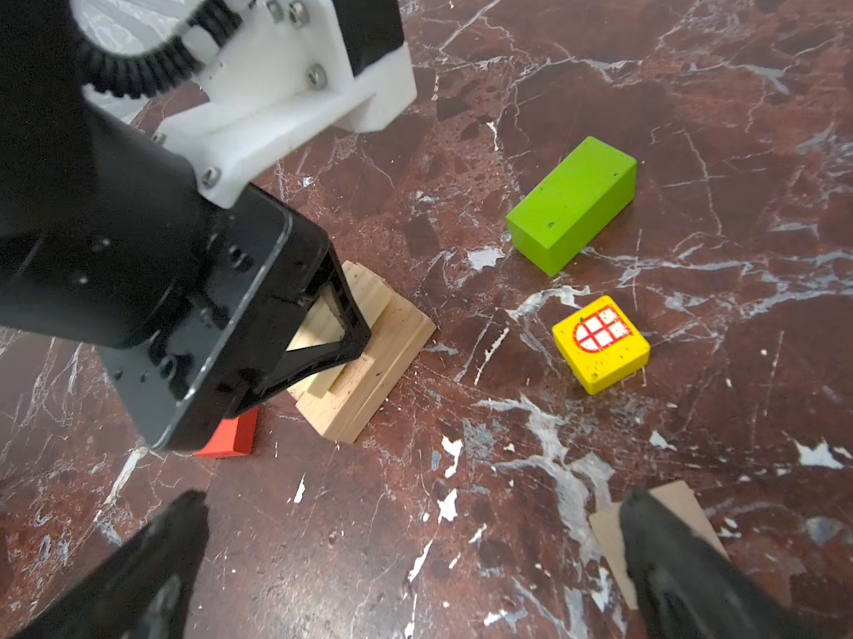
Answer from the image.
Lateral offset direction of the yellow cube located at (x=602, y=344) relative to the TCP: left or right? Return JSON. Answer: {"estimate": "right"}
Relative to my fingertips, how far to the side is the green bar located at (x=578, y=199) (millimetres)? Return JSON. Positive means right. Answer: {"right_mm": 86}
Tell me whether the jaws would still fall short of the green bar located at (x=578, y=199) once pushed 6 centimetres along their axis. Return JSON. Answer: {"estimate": true}
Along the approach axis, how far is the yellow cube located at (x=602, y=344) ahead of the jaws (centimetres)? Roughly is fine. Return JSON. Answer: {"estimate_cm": 8}
